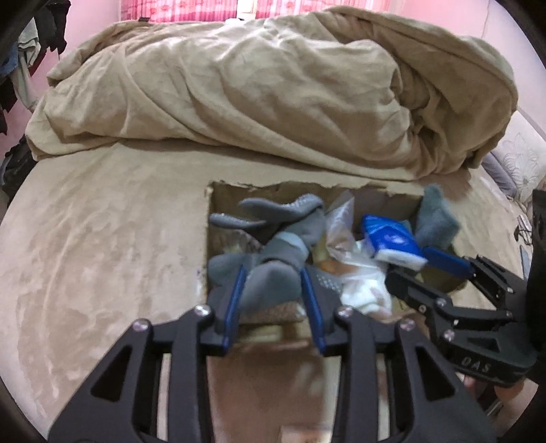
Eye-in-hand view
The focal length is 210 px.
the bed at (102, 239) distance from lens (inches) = 7.2
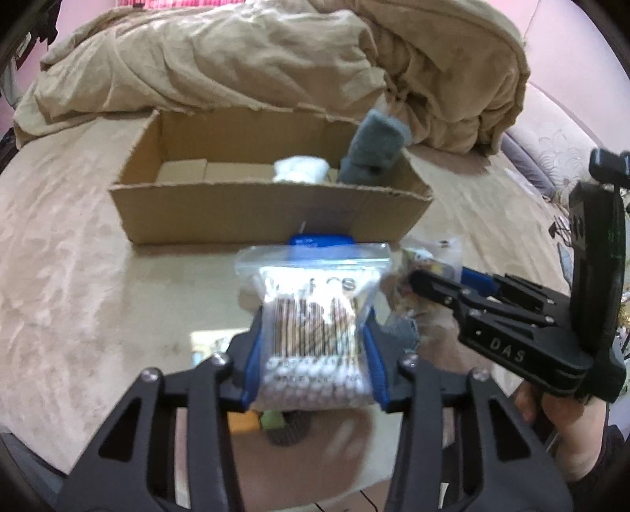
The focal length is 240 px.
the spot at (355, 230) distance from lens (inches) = 7.8
